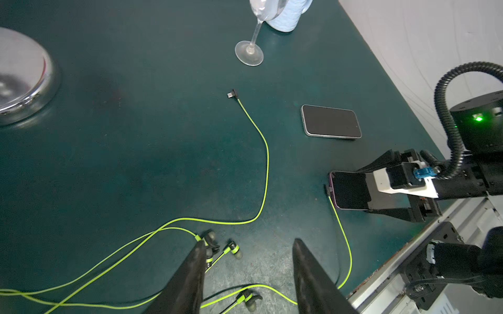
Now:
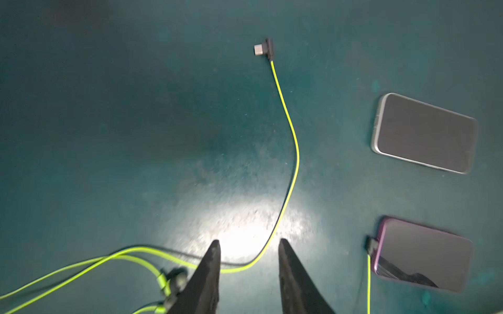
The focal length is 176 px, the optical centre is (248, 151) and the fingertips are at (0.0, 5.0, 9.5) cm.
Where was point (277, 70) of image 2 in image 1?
[242, 103]
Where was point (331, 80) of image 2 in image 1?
[272, 104]
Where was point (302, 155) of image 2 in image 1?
[268, 143]
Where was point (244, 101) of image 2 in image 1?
[228, 120]
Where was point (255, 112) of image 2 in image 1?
[235, 125]
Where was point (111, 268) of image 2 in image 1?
[161, 237]
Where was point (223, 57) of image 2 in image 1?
[212, 101]
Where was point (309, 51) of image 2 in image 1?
[256, 92]
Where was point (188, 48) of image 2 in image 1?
[192, 99]
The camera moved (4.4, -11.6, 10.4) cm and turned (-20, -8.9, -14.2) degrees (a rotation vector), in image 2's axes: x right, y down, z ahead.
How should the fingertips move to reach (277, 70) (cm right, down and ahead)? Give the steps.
Match in image 1: (242, 103)
Lens distortion: small
With the camera's turn undone = (242, 103) rotated by (20, 8.9, 14.2) degrees = (294, 30)
Shift in y = 30 − 70 = -40 px
Pixels from centre = 30 − 151 = -121 px
Depth = (focal length × move down − pixels from centre × move ahead) ÷ shift = (176 × (-11.6) − (-121) × 10.4) ÷ (-40) = (-2041.6 − (-1258.4)) ÷ (-40) = -783.2 ÷ (-40) = 19.6 cm
Right of the camera ≈ 3.2 cm
Down from the camera ≈ -8.4 cm
From the fingertips = (right, down, depth) − fingertips = (3.2, -8.4, 19.6) − (0.0, 5.0, 9.5) = (3.2, -13.4, 10.1) cm
Between the fingers? no
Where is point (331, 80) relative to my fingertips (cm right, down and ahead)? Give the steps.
Match in image 1: (272, 104)
Lens distortion: small
With the camera's turn undone = (272, 104) rotated by (20, 8.9, 14.2) degrees = (330, 38)
Shift in y = 38 − 80 = -42 px
Pixels from centre = 38 − 151 = -113 px
Depth = (focal length × move down − pixels from centre × move ahead) ÷ shift = (176 × (-11.6) − (-113) × 10.4) ÷ (-42) = (-2041.6 − (-1175.2)) ÷ (-42) = -866.4 ÷ (-42) = 20.6 cm
Right of the camera ≈ 9.7 cm
Down from the camera ≈ -7.7 cm
From the fingertips = (right, down, depth) − fingertips = (9.7, -7.7, 20.6) − (0.0, 5.0, 9.5) = (9.7, -12.7, 11.1) cm
Between the fingers? no
